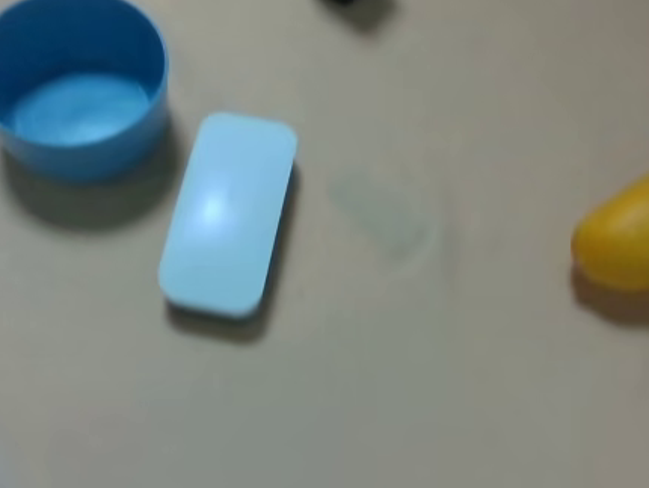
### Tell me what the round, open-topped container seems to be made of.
Probably plastic

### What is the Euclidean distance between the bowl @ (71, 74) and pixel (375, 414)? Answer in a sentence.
Taking depth into account, the bowl @ (71, 74) and pixel (375, 414) are 290mm apart.

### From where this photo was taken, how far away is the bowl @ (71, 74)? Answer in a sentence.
The bowl @ (71, 74) lies at roughly 590mm from the camera.

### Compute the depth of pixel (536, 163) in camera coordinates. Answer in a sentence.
In camera coordinates, pixel (536, 163) has a depth of 589mm.

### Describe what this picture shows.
A blue cup-like container, a light blue rounded rectangular object, part of a smooth yellow object and a bit of something dark sit on a plain greyish-beige surface.

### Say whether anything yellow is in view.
Yes, there is a yellow object at the right edge.

